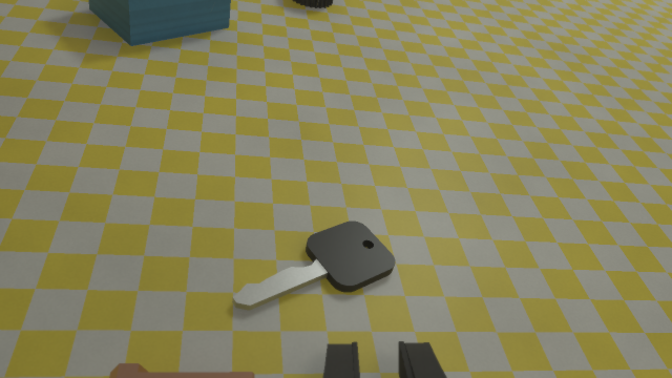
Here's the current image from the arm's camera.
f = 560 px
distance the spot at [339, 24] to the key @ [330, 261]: 19.5 cm
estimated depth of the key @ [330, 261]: 18.0 cm
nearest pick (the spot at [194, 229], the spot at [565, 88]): the spot at [194, 229]
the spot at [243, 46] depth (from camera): 28.8 cm
